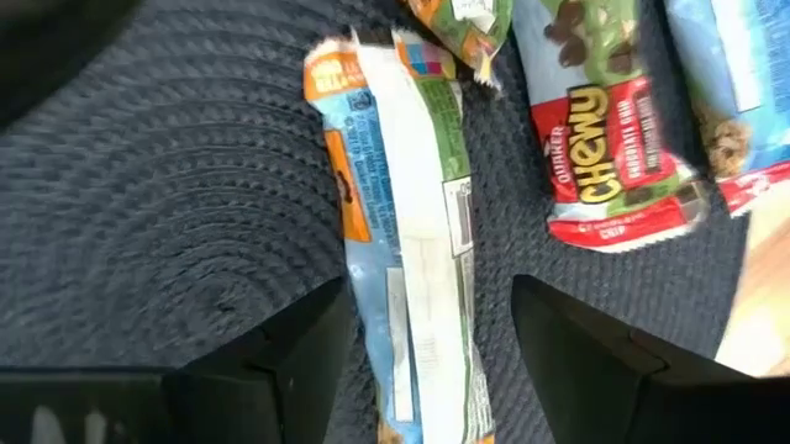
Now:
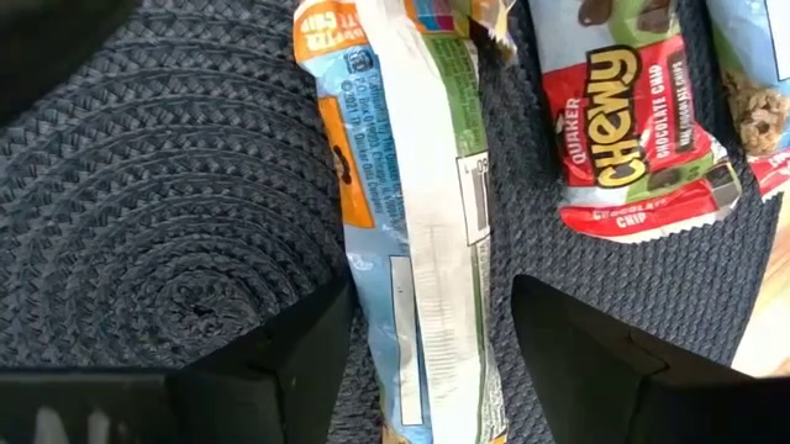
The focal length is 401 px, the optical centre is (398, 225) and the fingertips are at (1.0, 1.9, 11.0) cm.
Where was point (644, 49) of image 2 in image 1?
[613, 88]
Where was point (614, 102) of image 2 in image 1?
[591, 131]
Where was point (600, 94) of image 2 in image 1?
[579, 123]
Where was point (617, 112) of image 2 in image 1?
[594, 139]
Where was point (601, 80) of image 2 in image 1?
[580, 112]
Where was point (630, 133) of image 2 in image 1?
[605, 157]
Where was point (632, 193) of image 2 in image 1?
[611, 208]
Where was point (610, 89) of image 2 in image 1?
[587, 119]
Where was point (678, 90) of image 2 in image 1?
[643, 121]
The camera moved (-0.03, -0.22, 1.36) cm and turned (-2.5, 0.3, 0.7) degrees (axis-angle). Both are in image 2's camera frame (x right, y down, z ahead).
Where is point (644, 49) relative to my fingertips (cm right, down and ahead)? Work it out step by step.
In image 1: (613, 88)
Lens distortion: small
Corrected for the turn = (613, 88) rotated by (2.5, -0.3, -0.7) degrees = (612, 66)
Shift in x = 612 - 644 = -32 px
Pixels from centre = 612 - 398 = 214 px
Depth = (focal length × move right - pixels from centre × move ahead) / shift = (401 × (-0.03) - 214 × 1.36) / (-32) = (-12.03 - 291.04) / (-32) = -303.07 / (-32) = 9.5 cm
Right of the camera = (x - centre x) × depth / focal length = (644 - 398) × 9.5 / 401 = 5.8 cm
Down from the camera = (y - centre y) × depth / focal length = (49 - 225) × 9.5 / 401 = -4.2 cm
From the fingertips = (right, down, depth) - fingertips = (5.8, -4.2, 9.5) - (1.0, 1.9, 11.0) = (4.8, -6.1, -1.5) cm
If I closed now, would that point be between the fingertips? no
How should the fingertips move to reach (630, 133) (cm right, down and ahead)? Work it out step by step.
In image 1: (605, 157)
Lens distortion: small
Corrected for the turn = (605, 157) rotated by (2.5, -0.3, -0.7) degrees = (603, 137)
Shift in x = 603 - 630 = -27 px
Pixels from centre = 603 - 398 = 205 px
Depth = (focal length × move right - pixels from centre × move ahead) / shift = (401 × (-0.03) - 205 × 1.36) / (-27) = (-12.03 - 278.8) / (-27) = -290.83 / (-27) = 10.8 cm
Right of the camera = (x - centre x) × depth / focal length = (630 - 398) × 10.8 / 401 = 6.2 cm
Down from the camera = (y - centre y) × depth / focal length = (133 - 225) × 10.8 / 401 = -2.5 cm
From the fingertips = (right, down, depth) - fingertips = (6.2, -2.5, 10.8) - (1.0, 1.9, 11.0) = (5.2, -4.4, -0.2) cm
If I closed now, would that point be between the fingertips? no
